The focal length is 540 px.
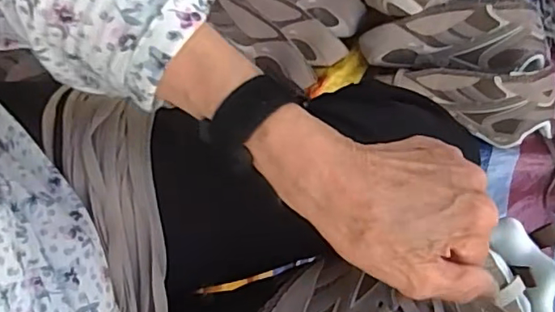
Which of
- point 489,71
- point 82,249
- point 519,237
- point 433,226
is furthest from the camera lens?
point 489,71

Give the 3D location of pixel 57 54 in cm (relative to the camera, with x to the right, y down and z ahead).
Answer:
(-11.7, -5.3, 31.2)

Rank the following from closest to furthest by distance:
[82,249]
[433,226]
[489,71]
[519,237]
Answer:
[433,226] → [82,249] → [519,237] → [489,71]

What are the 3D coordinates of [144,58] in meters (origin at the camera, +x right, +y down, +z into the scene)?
(-0.064, -0.047, 0.279)

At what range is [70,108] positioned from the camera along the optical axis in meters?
0.40

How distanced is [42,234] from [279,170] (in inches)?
6.42

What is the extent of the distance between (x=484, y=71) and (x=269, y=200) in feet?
1.24

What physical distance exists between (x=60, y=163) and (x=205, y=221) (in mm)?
150

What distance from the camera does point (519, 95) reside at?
67.4 centimetres

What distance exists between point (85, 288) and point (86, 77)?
0.409 ft

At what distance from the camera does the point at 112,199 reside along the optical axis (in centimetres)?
37.7

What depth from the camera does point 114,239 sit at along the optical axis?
0.37 metres

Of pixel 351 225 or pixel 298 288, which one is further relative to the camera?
pixel 298 288

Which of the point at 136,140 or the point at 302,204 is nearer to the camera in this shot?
the point at 302,204

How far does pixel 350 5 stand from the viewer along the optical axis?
78.3cm

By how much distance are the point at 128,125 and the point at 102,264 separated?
3.98 inches

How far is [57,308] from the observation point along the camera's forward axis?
31.3 centimetres

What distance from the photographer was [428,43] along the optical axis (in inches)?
28.98

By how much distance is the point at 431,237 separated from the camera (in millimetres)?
262

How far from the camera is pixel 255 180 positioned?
49.6cm

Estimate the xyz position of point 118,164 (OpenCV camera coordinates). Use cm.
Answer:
(-10.5, 0.7, 37.9)

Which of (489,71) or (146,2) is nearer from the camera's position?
(146,2)

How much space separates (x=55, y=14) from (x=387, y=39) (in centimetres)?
54.6
